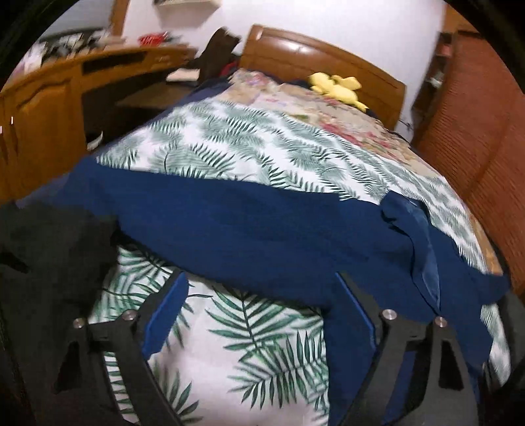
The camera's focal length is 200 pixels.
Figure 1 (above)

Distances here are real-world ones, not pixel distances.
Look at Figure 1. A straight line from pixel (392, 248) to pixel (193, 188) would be 295 mm long.
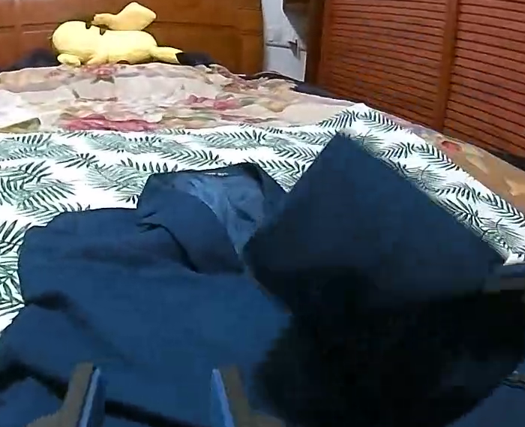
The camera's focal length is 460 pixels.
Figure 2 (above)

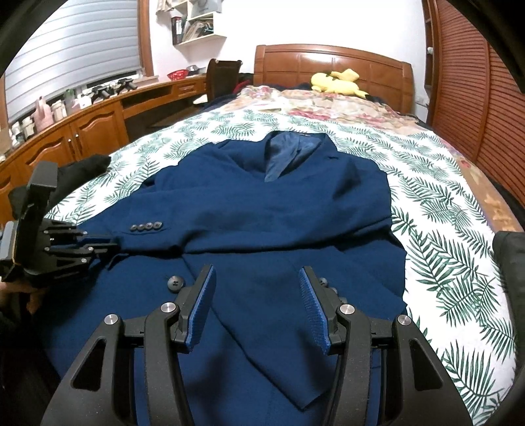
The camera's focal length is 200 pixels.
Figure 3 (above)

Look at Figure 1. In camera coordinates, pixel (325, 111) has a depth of 1130 mm.
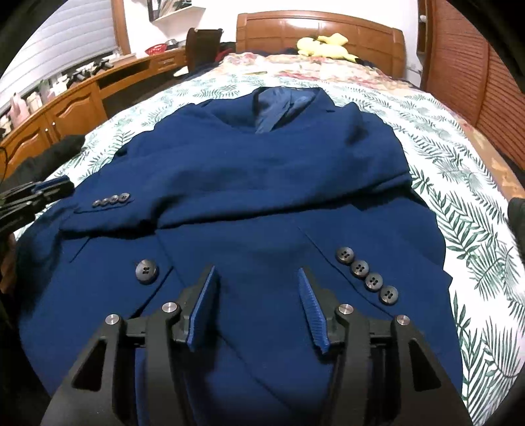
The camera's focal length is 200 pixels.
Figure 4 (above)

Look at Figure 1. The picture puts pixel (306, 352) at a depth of 152 mm.
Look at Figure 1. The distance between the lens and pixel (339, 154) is 545 mm.
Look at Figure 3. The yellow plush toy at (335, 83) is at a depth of 1251 mm.
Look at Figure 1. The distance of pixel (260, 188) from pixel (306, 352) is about 204 mm.
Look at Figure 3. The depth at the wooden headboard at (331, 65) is 1299 mm.
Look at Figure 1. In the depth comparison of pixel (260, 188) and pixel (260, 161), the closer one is pixel (260, 188).
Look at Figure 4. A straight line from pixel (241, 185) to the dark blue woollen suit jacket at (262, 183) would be 20 mm long.
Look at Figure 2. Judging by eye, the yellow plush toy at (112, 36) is 1581 mm from the camera.
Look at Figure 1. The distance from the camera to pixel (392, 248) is 253 mm.
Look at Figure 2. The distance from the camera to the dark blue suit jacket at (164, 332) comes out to 300 mm.
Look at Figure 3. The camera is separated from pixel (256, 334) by 144 mm.
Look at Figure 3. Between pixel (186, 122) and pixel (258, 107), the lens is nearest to pixel (186, 122).
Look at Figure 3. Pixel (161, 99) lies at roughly 1256 mm from the camera.
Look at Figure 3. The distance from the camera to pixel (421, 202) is 303 mm.
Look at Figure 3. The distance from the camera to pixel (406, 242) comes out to 238 mm.
